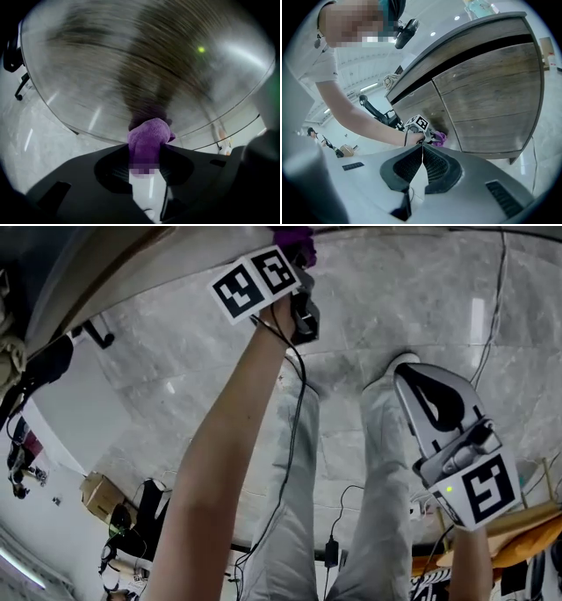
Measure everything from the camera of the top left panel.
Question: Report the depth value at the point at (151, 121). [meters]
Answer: Close to 0.091 meters.

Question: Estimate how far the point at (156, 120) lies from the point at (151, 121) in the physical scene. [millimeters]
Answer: Around 9 millimeters.

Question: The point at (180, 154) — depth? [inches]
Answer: The depth is 2.2 inches.

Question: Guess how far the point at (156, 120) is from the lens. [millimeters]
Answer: The camera is 94 millimeters from the point at (156, 120).

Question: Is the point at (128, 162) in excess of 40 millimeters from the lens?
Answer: Yes.

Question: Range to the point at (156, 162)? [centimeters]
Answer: It's 7.5 centimeters away.

